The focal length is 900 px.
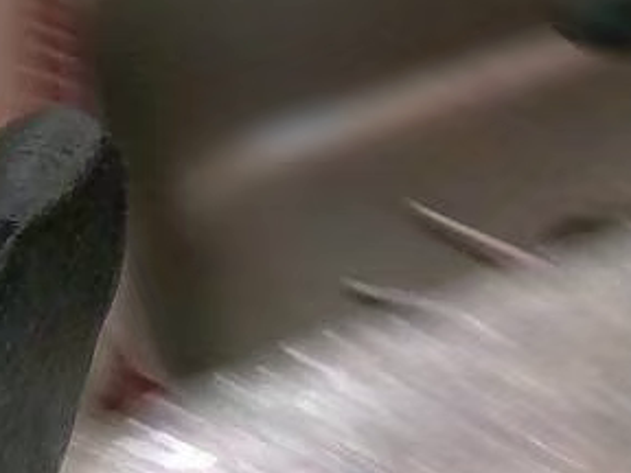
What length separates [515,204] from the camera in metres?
0.444

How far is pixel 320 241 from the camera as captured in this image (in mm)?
445

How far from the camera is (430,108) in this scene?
485 millimetres

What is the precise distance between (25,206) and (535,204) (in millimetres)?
391

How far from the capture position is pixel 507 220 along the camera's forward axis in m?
0.439

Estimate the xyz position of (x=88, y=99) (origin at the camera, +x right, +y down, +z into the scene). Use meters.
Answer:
(-0.079, -0.048, 0.304)

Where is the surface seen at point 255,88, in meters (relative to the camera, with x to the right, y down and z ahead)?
(-0.031, -0.078, 0.452)

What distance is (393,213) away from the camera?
45.2 centimetres

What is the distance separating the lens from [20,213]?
0.243 feet

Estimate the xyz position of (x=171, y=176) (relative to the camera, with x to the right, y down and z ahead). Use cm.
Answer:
(-6.9, -3.0, 42.3)

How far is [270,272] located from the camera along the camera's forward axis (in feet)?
1.403

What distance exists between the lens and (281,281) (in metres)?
0.425

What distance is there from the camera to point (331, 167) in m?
0.472
